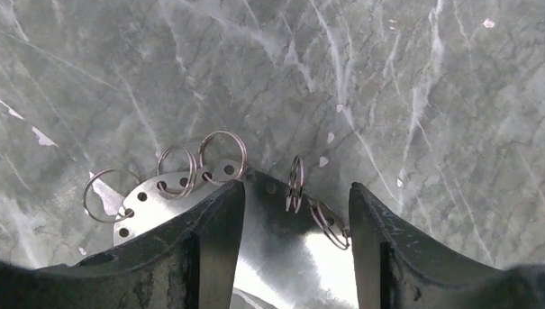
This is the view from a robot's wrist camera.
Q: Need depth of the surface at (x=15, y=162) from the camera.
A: 17.3 cm
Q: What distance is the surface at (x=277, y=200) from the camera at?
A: 17.2 cm
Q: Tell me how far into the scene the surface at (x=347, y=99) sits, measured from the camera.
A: 16.4 cm
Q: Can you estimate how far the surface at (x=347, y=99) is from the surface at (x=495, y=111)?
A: 6.7 cm
